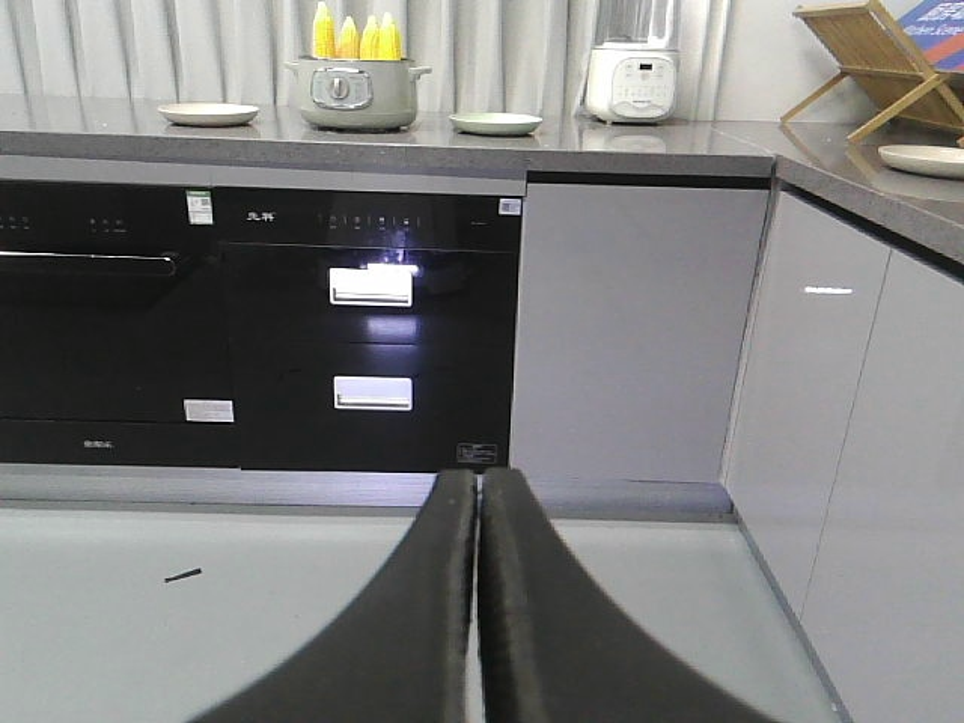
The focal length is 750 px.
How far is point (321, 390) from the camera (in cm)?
159.0
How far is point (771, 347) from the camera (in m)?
1.394
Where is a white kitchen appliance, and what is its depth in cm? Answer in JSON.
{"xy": [634, 59], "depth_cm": 171.8}
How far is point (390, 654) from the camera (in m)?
0.068
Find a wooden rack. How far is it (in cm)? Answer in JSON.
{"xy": [868, 44], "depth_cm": 158.2}
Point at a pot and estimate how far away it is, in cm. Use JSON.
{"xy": [342, 94], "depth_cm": 144.2}
